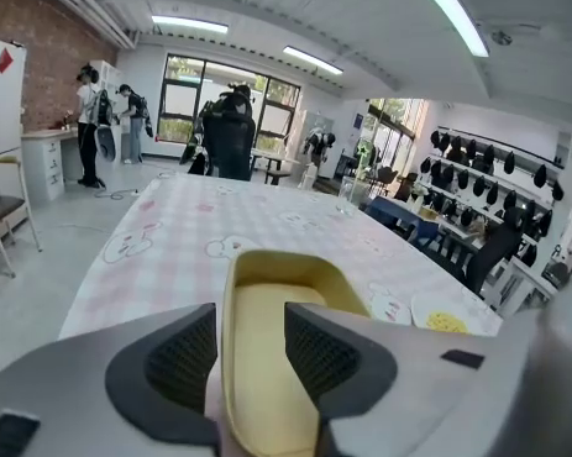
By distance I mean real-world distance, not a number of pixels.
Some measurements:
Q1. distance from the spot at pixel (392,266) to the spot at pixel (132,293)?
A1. 0.408 m

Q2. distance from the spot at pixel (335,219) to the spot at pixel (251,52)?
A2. 5.025 m

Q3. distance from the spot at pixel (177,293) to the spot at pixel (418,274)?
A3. 0.415 m

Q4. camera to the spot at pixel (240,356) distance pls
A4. 0.133 m

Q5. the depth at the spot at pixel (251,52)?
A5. 3.273 m

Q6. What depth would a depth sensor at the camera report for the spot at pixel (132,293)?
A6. 0.139 m

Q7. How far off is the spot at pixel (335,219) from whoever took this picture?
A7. 0.501 m

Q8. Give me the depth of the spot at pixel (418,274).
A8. 0.344 m

